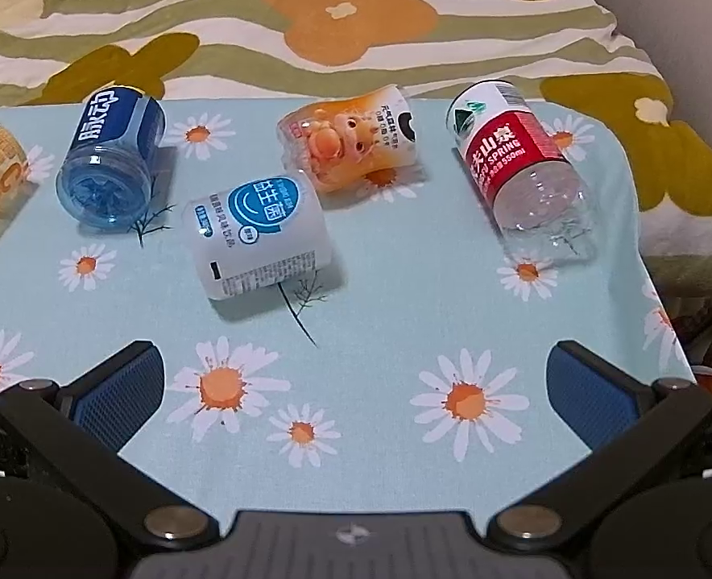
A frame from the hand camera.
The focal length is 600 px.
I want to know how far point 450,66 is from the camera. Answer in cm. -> 77.8 cm
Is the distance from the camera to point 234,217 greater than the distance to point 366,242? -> no
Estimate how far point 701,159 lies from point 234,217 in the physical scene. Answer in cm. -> 49.2 cm
